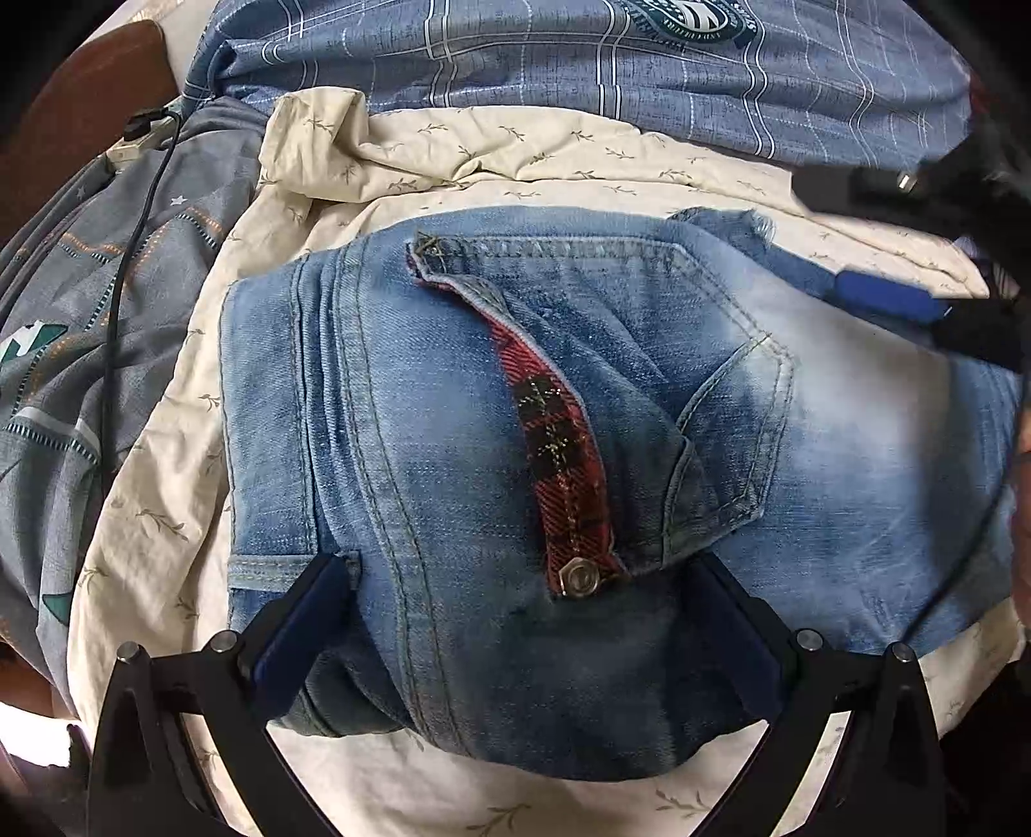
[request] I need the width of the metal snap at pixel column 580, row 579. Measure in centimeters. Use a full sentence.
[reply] The span of the metal snap at pixel column 580, row 579 from edge to edge is 1.1 centimetres.
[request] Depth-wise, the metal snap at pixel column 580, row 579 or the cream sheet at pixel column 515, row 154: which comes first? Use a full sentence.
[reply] Between the cream sheet at pixel column 515, row 154 and the metal snap at pixel column 580, row 579, the nearer to the camera turns out to be the metal snap.
